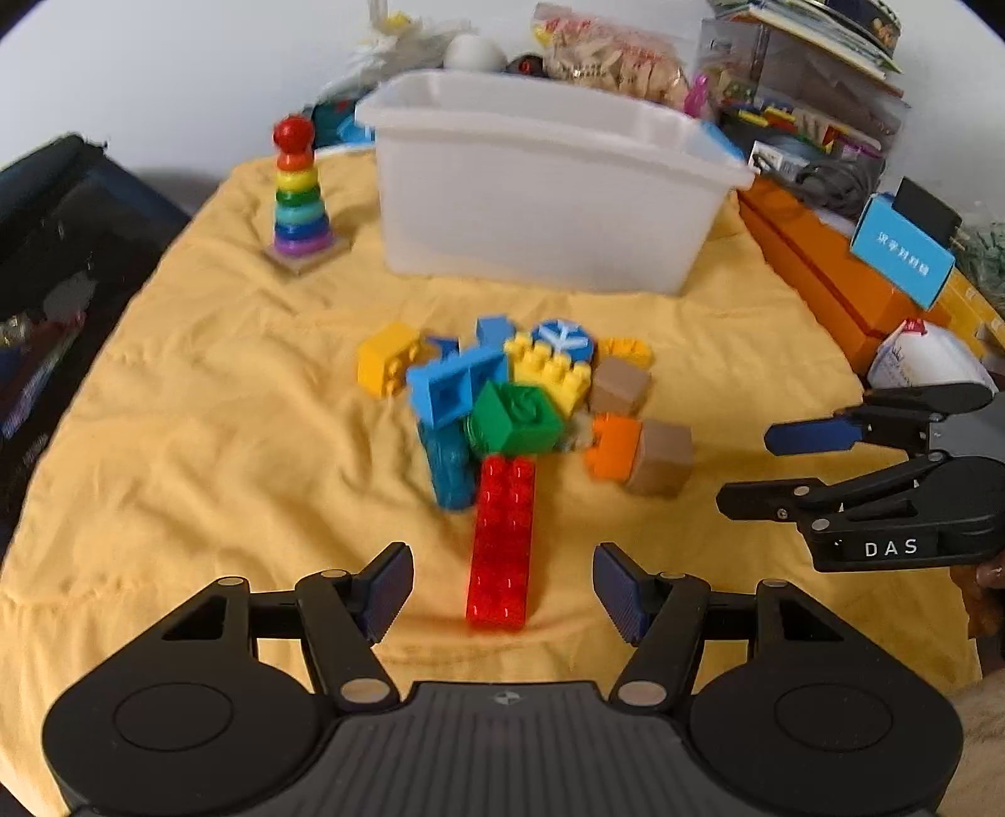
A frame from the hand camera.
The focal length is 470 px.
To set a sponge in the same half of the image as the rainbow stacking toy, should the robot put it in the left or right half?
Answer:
left
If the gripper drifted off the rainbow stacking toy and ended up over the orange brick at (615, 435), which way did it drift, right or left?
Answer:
right
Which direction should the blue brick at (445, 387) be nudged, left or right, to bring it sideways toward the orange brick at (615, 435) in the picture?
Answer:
right
